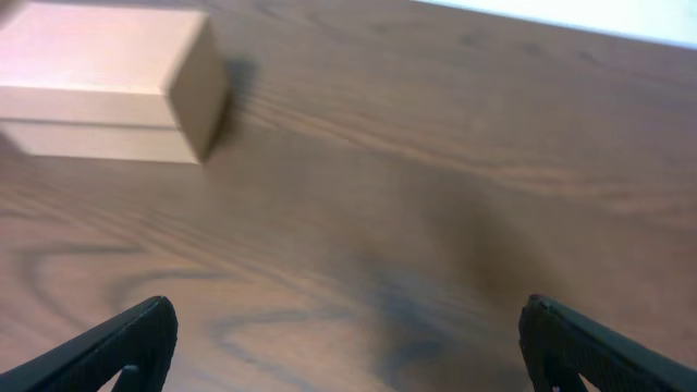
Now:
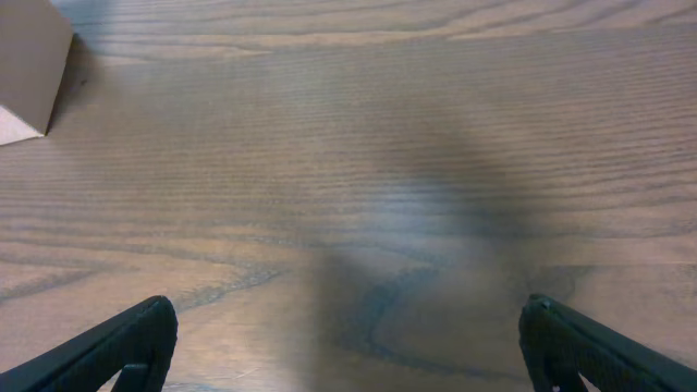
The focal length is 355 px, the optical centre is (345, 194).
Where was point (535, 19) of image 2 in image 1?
[559, 184]
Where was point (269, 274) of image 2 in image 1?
[335, 314]
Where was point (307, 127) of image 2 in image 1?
[381, 217]
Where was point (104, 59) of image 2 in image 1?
[247, 116]
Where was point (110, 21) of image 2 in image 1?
[253, 84]
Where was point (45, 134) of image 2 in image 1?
[202, 164]
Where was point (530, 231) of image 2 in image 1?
[511, 339]
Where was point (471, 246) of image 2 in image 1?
[469, 337]
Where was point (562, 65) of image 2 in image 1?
[567, 227]
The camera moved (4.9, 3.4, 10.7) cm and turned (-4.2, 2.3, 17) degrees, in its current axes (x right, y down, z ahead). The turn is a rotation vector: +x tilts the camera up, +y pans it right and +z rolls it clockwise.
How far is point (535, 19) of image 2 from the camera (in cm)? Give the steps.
Match in image 1: (559, 184)
Lens distortion: small
Without the rotation = (559, 184) rotated by (4.2, -2.3, -17) degrees = (527, 99)
Shift in y = 99 − 19 = 80 px
Pixels from centre = 99 − 194 = -95 px
Depth = (focal length × move down − pixels from centre × move ahead) ÷ shift = (355 × 3.4 − (-95) × 10.7) ÷ 80 = (1207 − (-1016.5)) ÷ 80 = 2223.5 ÷ 80 = 27.8 cm
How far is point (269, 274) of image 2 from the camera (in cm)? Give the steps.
Match in image 1: (335, 314)
Lens distortion: small
Without the rotation = (335, 314) rotated by (4.2, -2.3, -17) degrees = (352, 286)
Shift in x = 352 − 269 = 83 px
Pixels from centre = 352 − 345 = 7 px
Depth = (focal length × move right − pixels from centre × move ahead) ÷ shift = (355 × 4.9 − 7 × 10.7) ÷ 83 = (1739.5 − 74.9) ÷ 83 = 1664.6 ÷ 83 = 20.1 cm
